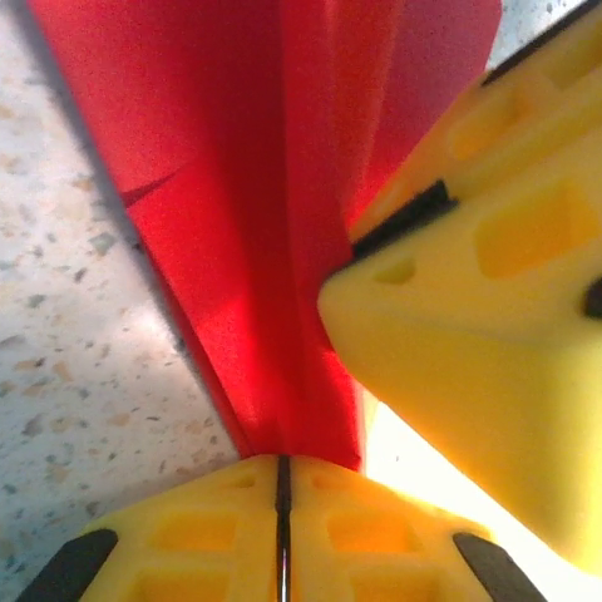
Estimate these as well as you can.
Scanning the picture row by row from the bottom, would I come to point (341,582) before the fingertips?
Yes.

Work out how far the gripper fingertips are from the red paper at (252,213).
About 52 millimetres straight-line.

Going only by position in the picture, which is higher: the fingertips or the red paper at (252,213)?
In the picture, the red paper at (252,213) appears higher than the fingertips.

